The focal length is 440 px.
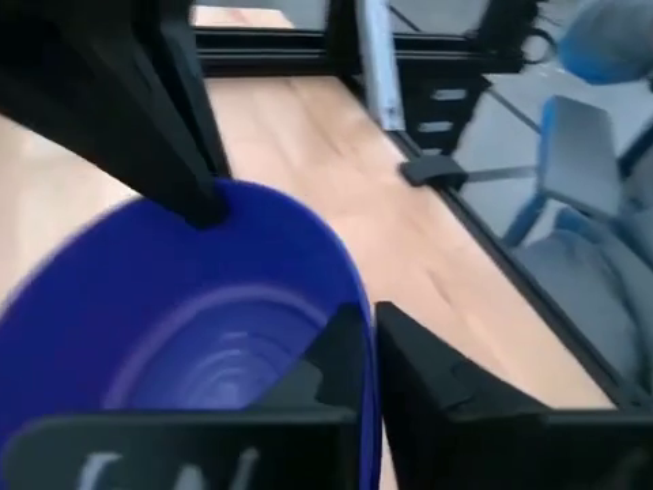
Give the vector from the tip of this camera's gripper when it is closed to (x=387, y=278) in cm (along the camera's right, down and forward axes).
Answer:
(2.9, 0.2, 17.9)

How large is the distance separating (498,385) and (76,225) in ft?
0.922

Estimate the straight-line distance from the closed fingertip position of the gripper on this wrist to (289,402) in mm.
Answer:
51

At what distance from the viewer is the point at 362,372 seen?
0.071 meters

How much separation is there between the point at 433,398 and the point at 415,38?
0.550 metres

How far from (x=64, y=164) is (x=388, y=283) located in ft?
0.800

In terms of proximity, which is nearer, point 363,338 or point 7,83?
point 363,338

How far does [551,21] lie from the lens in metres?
0.546

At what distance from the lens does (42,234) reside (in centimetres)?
26.6

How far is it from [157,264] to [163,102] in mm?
58

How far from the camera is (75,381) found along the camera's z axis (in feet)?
0.476

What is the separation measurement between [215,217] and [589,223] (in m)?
0.681

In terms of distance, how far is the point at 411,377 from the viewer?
0.231ft

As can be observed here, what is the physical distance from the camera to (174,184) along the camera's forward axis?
0.129 meters

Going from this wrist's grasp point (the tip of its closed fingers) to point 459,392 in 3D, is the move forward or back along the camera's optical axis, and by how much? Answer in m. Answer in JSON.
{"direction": "back", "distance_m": 0.047}

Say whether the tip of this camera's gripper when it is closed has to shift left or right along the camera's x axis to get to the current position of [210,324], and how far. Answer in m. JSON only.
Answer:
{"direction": "left", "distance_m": 0.053}

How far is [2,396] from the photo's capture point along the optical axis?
0.129m

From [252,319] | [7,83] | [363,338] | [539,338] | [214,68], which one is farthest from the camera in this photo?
[214,68]

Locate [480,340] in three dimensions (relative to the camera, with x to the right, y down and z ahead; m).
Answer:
(0.093, 0.058, 0.264)

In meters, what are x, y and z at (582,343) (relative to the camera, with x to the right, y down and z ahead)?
(0.162, 0.062, 0.274)

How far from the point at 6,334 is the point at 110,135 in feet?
0.230

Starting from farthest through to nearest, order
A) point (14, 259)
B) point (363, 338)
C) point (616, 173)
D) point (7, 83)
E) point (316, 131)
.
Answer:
point (616, 173) > point (316, 131) > point (14, 259) > point (7, 83) > point (363, 338)

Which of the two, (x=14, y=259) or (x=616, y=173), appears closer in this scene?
(x=14, y=259)

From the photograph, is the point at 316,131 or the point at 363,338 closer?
the point at 363,338

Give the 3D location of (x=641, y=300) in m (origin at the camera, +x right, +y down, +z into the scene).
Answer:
(0.416, 0.073, 0.571)

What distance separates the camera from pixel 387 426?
3.50 inches

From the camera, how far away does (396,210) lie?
0.342m
